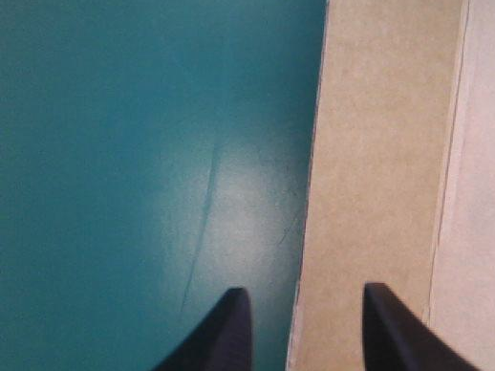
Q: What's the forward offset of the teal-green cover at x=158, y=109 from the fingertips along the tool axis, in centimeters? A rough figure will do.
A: About 20 centimeters along the axis.
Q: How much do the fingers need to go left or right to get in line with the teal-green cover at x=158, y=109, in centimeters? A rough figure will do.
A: It comes to 9 centimeters left.
